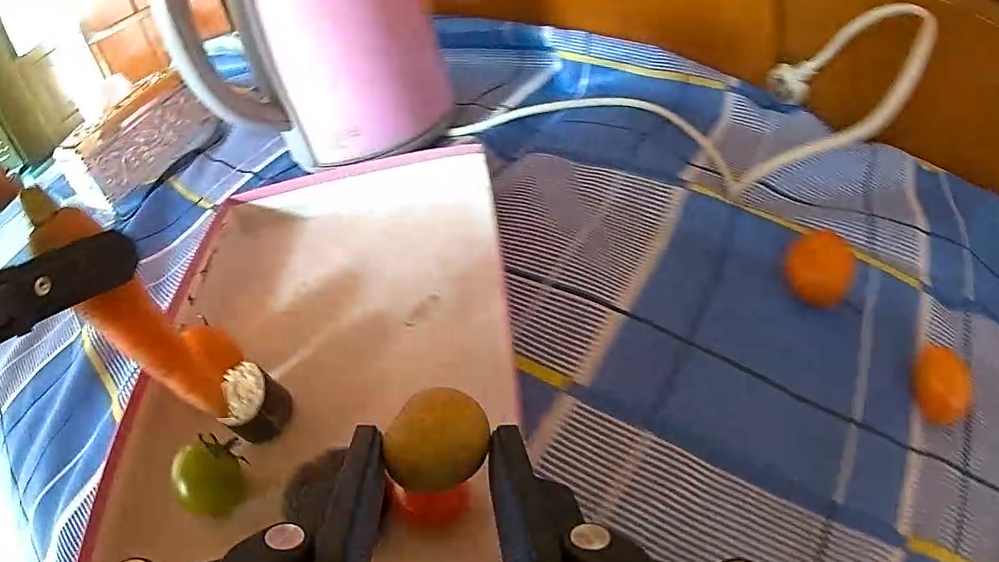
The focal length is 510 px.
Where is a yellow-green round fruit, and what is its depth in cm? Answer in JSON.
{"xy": [434, 444], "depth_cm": 11.0}
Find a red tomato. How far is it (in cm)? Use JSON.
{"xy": [425, 508], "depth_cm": 16.9}
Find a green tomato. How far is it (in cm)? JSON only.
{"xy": [208, 482], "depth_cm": 18.8}
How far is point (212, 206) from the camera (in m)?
0.41
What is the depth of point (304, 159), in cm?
37.1
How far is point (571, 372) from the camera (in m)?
0.22
